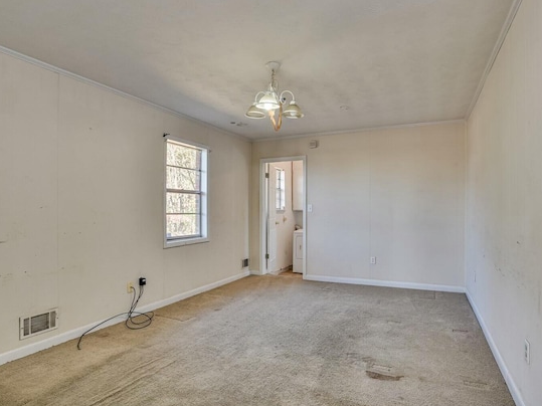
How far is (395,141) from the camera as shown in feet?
15.8

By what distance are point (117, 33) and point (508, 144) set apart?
2.78 m

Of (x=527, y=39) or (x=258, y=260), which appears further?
(x=258, y=260)

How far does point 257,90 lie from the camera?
3.42m

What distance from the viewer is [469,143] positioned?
412 centimetres

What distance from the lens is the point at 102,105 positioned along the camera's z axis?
11.1 ft

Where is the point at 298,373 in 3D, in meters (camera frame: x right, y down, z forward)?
(0.20, 1.24, 2.35)

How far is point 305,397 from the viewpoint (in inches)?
81.0

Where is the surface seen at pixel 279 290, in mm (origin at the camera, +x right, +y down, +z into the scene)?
(126, 1272, 4707)

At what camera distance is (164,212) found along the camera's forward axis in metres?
4.07

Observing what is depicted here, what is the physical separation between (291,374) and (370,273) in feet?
9.67

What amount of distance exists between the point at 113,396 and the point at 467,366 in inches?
97.9

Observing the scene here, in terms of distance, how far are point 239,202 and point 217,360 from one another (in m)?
3.20

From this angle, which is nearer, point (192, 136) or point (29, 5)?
point (29, 5)

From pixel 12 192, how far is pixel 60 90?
0.99 meters

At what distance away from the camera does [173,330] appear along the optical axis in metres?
3.27

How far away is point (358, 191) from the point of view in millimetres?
5024

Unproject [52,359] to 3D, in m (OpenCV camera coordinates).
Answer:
(-1.72, 1.24, 2.69)

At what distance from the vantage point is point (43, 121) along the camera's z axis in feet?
9.60

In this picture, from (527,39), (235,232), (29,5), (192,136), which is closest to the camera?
(527,39)

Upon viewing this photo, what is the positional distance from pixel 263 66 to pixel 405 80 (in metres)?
1.38

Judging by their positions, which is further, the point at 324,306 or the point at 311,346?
the point at 324,306

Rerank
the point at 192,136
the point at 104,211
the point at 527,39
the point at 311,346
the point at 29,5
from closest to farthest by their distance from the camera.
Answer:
the point at 527,39 < the point at 29,5 < the point at 311,346 < the point at 104,211 < the point at 192,136
